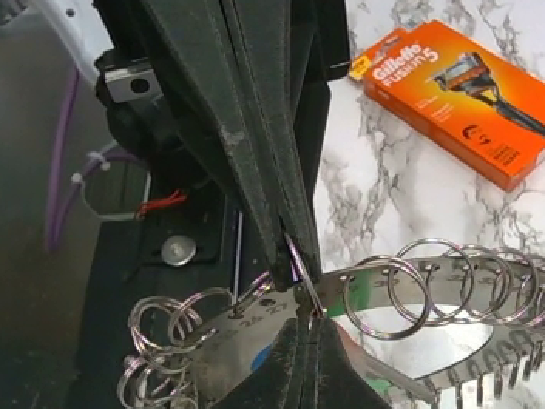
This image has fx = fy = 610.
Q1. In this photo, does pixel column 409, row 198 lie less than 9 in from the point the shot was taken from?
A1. nope

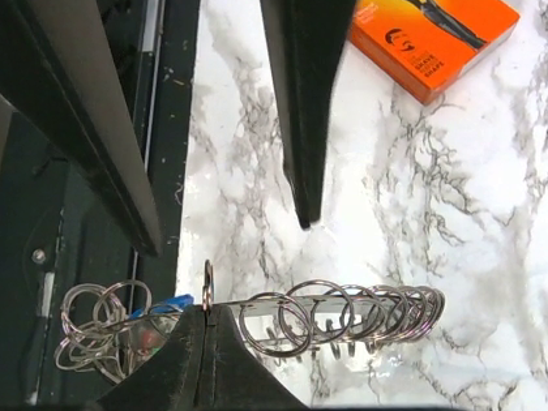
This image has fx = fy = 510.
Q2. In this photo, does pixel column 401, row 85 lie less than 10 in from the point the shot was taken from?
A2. nope

